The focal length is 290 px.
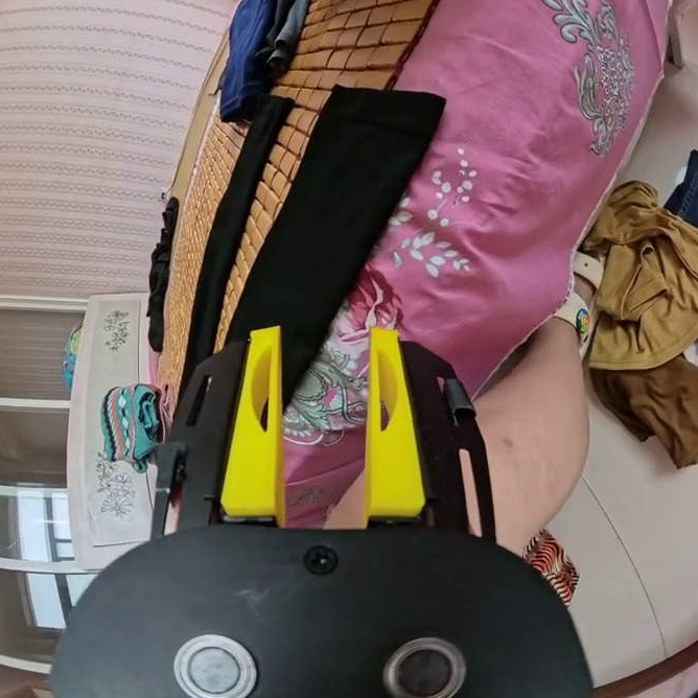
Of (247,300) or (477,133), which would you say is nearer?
(477,133)

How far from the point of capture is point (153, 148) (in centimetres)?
133.6

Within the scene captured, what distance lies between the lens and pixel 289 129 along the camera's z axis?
26.7 centimetres

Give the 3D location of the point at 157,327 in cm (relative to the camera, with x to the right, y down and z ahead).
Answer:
(-97.5, -9.7, 128.5)

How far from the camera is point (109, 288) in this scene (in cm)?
184.2

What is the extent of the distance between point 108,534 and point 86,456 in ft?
1.462

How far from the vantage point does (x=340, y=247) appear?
0.202 metres

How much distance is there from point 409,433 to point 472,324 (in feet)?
0.528

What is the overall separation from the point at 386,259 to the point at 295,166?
15.7cm

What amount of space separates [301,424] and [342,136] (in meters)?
0.264

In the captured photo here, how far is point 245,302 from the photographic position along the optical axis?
1.035 ft

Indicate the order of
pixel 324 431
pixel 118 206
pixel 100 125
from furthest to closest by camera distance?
pixel 118 206 → pixel 100 125 → pixel 324 431

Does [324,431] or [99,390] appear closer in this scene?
[324,431]

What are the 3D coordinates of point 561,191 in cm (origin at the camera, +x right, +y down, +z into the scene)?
(16.2, -11.2, 16.6)

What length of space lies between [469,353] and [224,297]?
1.145 ft

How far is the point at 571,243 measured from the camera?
248mm

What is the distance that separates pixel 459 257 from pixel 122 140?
2186mm

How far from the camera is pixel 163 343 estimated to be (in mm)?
1243

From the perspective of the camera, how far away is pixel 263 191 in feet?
1.019

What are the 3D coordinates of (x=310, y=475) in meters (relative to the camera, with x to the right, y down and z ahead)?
(-0.046, 0.160, 0.348)

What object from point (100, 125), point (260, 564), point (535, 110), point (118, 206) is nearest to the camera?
point (260, 564)

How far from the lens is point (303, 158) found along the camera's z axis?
0.734ft

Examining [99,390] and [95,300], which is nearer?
[99,390]
